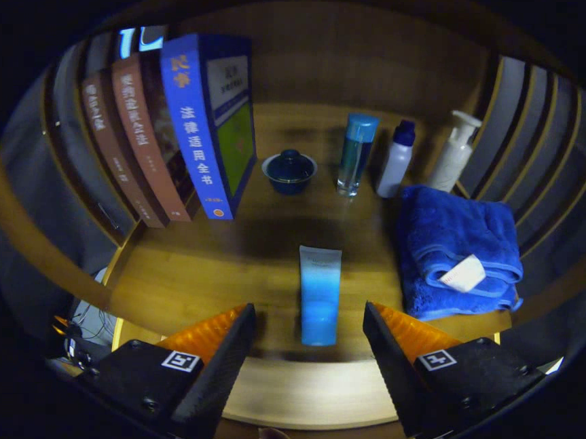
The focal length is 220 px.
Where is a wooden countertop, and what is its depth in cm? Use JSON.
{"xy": [191, 275], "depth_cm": 22.0}
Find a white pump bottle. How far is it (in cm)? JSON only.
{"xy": [453, 151], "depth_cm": 25.2}
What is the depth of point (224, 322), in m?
0.114
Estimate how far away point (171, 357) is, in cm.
6.0
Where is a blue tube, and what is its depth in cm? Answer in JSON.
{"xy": [320, 295], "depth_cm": 19.6}
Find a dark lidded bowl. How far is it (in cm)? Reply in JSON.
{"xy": [289, 171], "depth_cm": 28.3}
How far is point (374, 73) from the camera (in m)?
0.237
